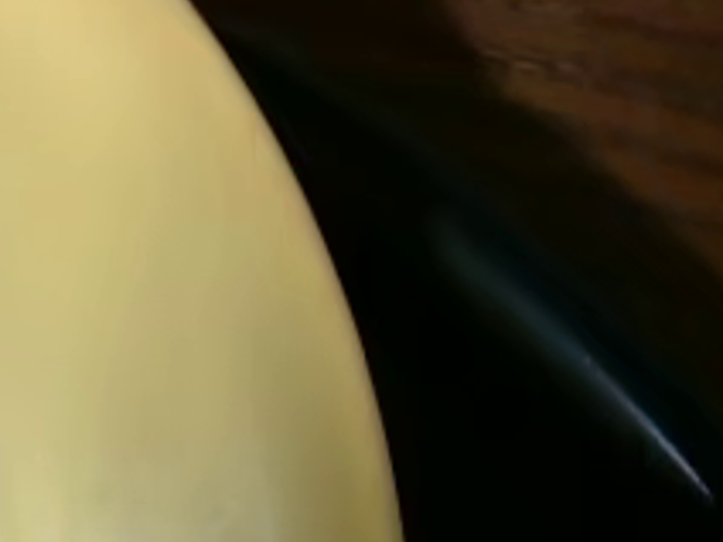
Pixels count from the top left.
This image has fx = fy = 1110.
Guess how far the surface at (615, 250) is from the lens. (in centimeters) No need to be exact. 12
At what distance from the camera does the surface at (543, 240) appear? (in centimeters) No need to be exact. 12
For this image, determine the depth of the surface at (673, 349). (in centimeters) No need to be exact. 12
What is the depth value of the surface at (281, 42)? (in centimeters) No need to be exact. 13
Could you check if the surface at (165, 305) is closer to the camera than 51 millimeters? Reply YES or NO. NO.
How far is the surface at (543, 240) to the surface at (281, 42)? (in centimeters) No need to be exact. 4
